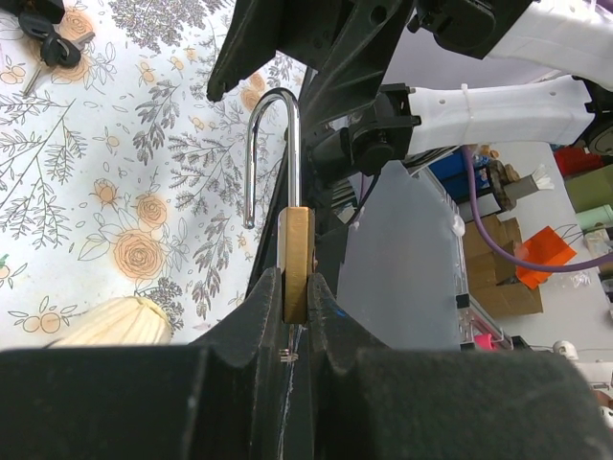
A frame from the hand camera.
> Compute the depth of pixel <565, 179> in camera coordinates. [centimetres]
246.0
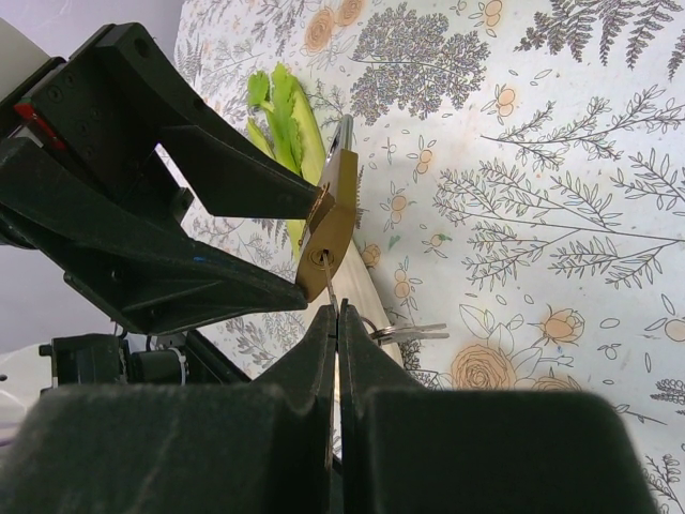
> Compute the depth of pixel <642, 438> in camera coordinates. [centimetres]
18.4
